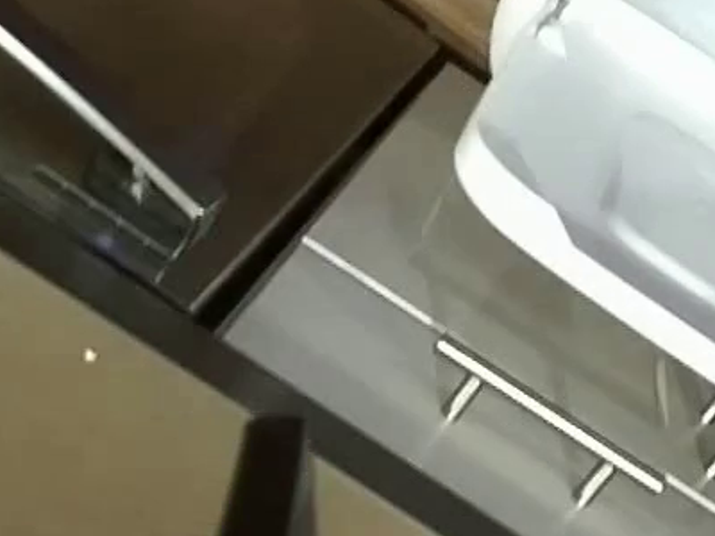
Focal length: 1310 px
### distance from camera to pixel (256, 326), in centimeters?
58.7 cm

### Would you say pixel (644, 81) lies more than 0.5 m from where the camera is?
yes

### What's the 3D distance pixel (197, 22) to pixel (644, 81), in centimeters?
29.7 cm

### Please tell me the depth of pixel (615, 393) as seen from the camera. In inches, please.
29.9 in

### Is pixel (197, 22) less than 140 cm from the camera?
yes

